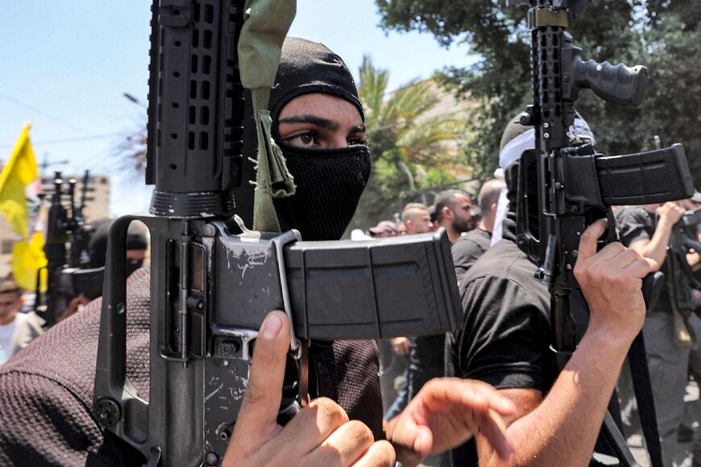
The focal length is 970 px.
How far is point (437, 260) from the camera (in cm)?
196.7
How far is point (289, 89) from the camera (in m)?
2.24
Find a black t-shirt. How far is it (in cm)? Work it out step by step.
Location: (642, 231)
Opposite edges: (628, 206), (670, 312)
Apparent size = sqrt((670 - 628)^2 + (312 - 206)^2) = 114 px
Real size: about 45.6 cm
Depth = focal length * real size / apparent size = 970 * 45.6 / 114 = 388.0 cm
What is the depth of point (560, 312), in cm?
246.0
